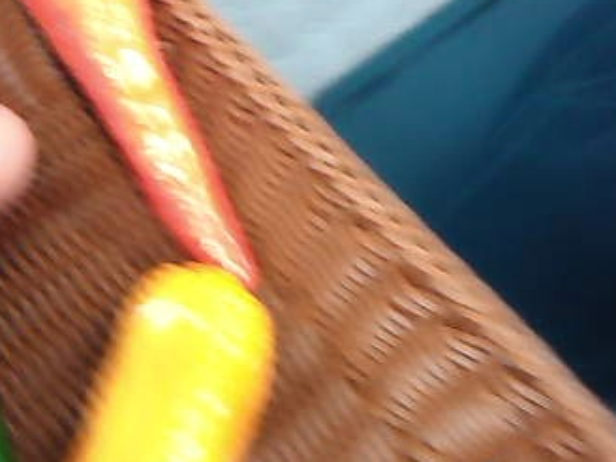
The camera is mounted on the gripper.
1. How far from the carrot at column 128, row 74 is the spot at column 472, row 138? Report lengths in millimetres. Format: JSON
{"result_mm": 147}
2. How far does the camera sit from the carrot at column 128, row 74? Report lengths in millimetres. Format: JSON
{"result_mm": 293}
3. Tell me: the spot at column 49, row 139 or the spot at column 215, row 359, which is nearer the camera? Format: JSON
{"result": "spot at column 215, row 359"}
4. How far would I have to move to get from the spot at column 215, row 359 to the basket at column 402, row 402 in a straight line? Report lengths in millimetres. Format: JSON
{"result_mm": 73}
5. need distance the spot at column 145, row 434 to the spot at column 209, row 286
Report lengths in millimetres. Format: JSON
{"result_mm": 50}
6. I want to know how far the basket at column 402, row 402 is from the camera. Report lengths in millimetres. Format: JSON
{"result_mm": 292}
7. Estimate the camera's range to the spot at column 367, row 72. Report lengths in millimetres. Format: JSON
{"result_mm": 372}
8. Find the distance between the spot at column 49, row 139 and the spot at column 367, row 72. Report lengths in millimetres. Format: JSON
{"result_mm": 136}
